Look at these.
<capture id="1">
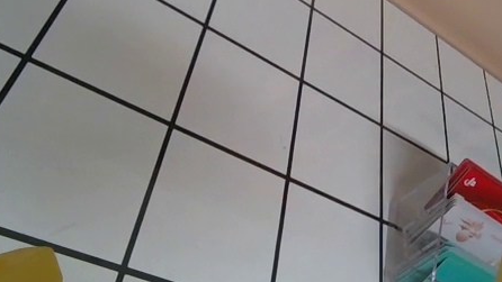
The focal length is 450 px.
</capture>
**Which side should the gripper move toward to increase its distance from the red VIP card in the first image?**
left

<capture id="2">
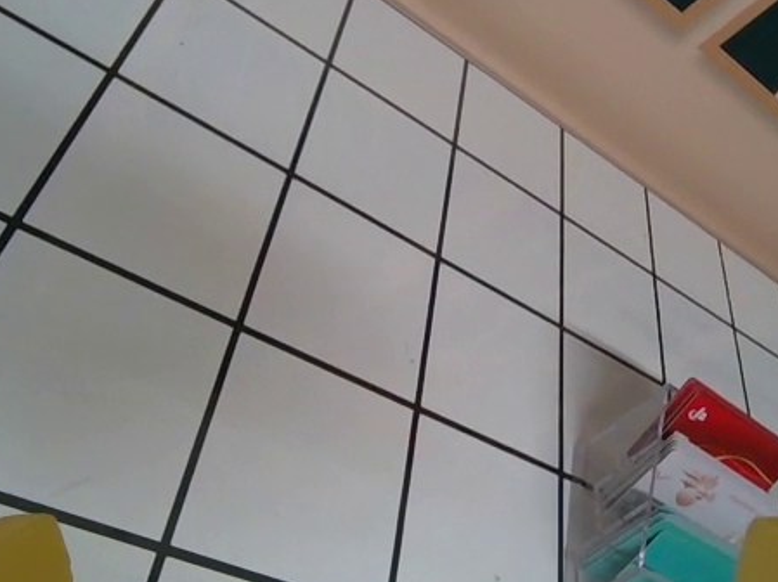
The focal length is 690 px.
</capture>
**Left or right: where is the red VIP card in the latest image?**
right

